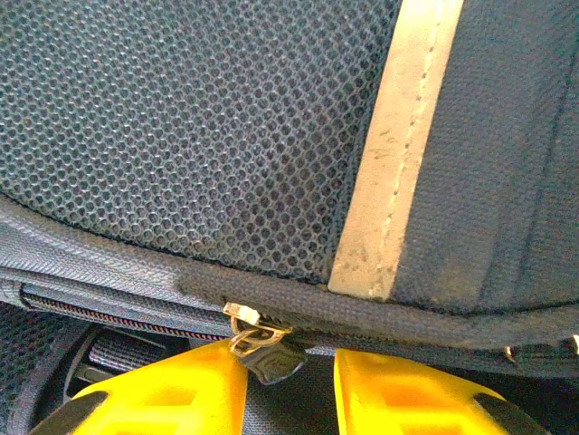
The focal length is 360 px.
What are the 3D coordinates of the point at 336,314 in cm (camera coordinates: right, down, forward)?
(0.9, 1.8, 6.9)

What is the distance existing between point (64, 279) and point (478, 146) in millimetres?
100

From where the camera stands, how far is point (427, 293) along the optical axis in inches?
2.72

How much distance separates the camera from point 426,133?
73mm

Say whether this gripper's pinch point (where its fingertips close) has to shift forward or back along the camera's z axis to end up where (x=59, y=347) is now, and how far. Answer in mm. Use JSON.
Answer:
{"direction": "forward", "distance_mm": 24}

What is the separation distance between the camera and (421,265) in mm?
69

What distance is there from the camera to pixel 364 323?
0.07 metres

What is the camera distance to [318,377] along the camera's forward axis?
0.10m

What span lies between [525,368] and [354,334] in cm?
3.4

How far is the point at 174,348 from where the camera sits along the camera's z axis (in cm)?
11.2

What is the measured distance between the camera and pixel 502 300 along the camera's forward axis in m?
0.07

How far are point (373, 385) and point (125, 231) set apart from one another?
0.06 m

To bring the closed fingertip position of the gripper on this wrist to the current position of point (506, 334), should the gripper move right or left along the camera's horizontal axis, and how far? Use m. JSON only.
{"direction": "right", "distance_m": 0.040}

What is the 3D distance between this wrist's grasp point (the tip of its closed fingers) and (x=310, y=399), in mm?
16

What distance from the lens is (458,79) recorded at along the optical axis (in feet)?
0.25

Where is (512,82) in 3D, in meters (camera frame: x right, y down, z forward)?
(0.048, -0.030, 0.076)

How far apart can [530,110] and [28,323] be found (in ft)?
0.52

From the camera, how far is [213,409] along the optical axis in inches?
2.40

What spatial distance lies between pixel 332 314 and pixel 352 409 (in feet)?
0.06

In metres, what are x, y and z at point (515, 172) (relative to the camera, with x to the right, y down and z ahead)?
(0.047, -0.010, 0.073)

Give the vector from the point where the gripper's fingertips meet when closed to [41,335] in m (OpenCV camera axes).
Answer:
(-0.085, 0.003, 0.026)

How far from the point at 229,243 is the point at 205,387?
0.094 feet
